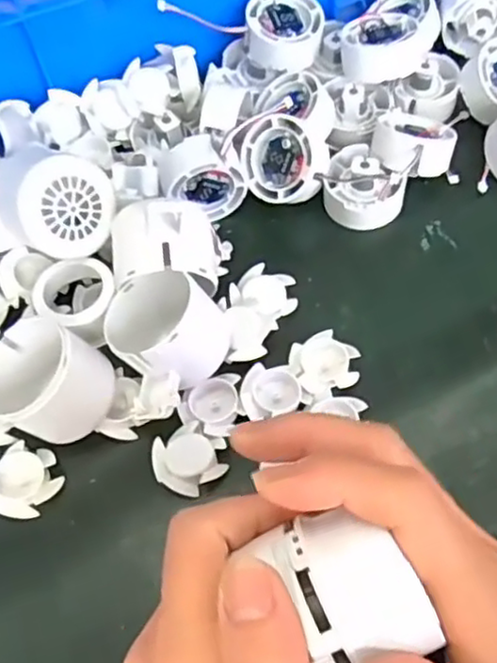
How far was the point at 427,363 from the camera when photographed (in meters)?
0.397

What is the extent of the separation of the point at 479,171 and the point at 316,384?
0.645 ft

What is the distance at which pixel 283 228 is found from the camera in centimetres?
46.6

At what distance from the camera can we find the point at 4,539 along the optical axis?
0.357 metres

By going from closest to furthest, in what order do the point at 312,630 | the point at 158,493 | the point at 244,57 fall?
the point at 312,630
the point at 158,493
the point at 244,57

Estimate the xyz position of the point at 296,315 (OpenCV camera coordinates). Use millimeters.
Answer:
(30, -9, 417)

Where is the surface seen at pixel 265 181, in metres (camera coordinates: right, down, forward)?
(0.012, -0.099, 0.447)

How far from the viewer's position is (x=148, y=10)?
0.452m

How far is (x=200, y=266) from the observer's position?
377mm

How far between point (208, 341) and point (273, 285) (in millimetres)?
60

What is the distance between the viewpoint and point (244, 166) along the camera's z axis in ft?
1.476

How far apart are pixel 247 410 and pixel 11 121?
9.83 inches

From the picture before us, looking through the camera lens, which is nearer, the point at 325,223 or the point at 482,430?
the point at 482,430

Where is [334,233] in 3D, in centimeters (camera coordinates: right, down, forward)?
(6.0, -6.8, 46.1)

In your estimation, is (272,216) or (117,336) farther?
(272,216)

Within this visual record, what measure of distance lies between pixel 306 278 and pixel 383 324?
0.194 ft

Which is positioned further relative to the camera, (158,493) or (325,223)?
(325,223)

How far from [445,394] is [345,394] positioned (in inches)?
2.38

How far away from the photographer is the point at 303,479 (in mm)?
175

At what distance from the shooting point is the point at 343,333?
40.6cm

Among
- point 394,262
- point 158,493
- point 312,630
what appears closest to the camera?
point 312,630

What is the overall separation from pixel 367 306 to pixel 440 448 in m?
0.104

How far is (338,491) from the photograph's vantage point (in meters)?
0.175
